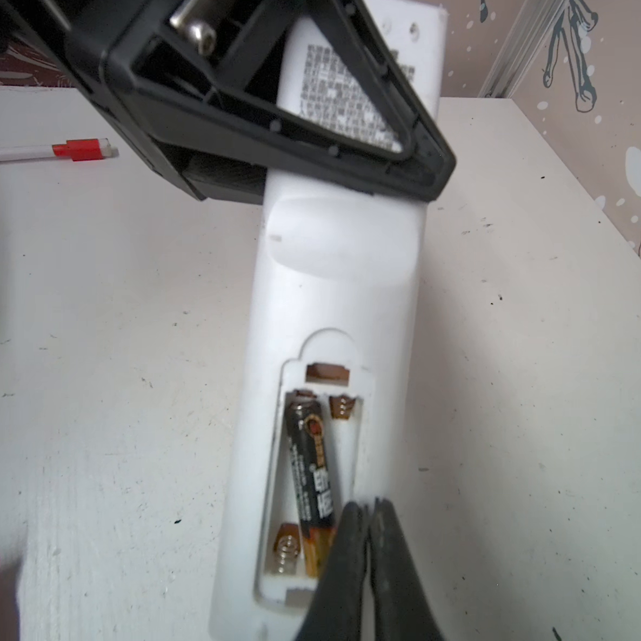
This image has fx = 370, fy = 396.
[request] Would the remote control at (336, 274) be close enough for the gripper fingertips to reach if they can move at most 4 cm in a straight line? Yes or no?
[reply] no
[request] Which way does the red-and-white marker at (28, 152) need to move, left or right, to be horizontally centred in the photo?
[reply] right
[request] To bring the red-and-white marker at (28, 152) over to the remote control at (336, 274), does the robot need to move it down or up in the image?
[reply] down
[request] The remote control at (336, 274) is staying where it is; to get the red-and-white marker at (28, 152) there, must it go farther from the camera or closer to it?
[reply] closer
